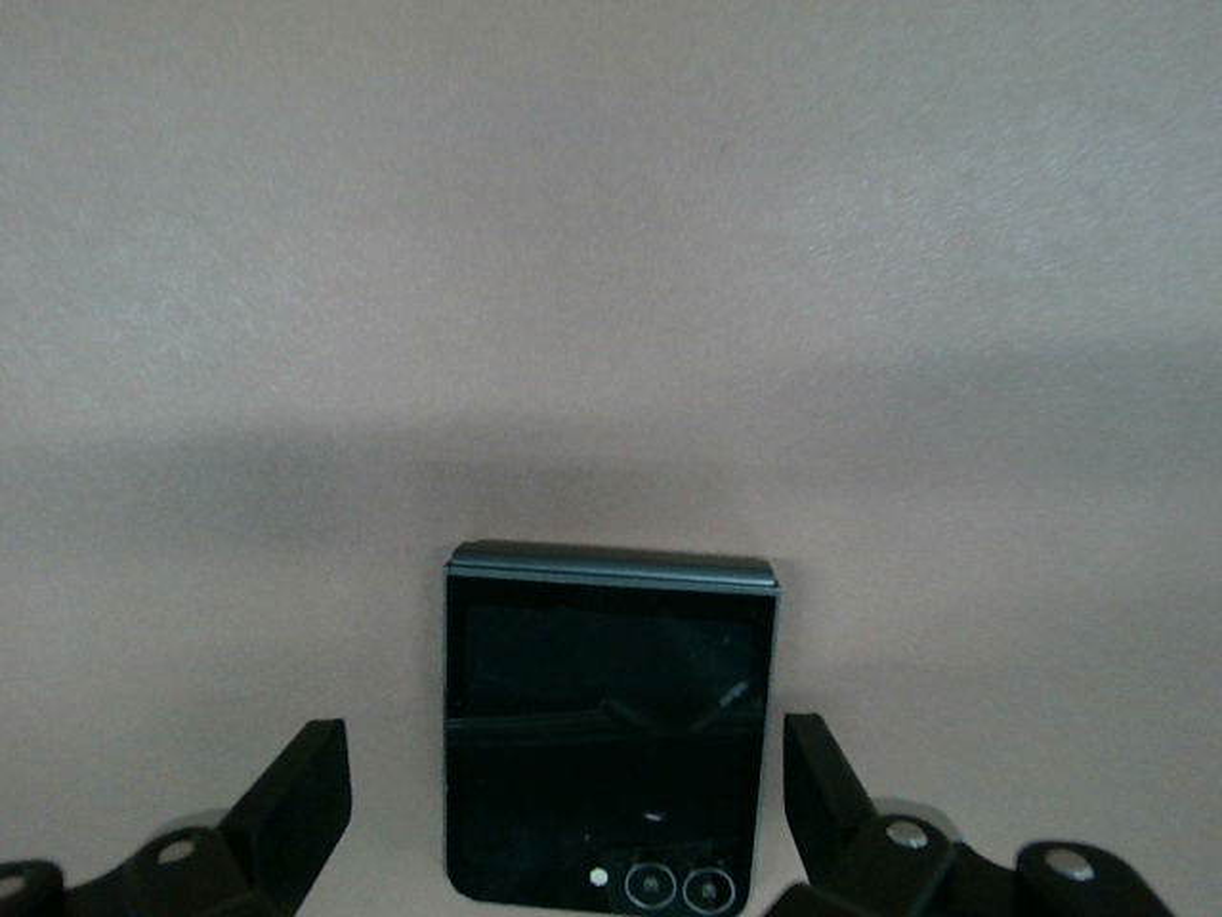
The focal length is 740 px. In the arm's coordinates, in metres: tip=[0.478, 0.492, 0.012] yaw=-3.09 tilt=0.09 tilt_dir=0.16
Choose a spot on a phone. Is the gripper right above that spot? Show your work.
Phone: at (611, 726)
Where the gripper would land: (566, 730)
Gap right in the picture ≈ 0.010 m
Gap up in the picture ≈ 0.001 m
Picture right, in the arm's axes = (cos(yaw), sin(yaw)) = (cos(-3.09), sin(-3.09)) = (-0.999, -0.052)
Picture up, in the arm's axes = (-sin(yaw), cos(yaw)) = (0.052, -0.999)
Move = gap right × picture right + gap up × picture up = 0.010 × (-0.999, -0.052) + 0.001 × (0.052, -0.999) = (-0.010, -0.002) m
Goal = tip + move = (0.478, 0.492) + (-0.010, -0.002) = (0.468, 0.490) m
Distance to move = √((-0.010)² + (-0.002)²) = 0.010 m
Lined up (within 0.02 m)? 0.010 < 0.02, so yes
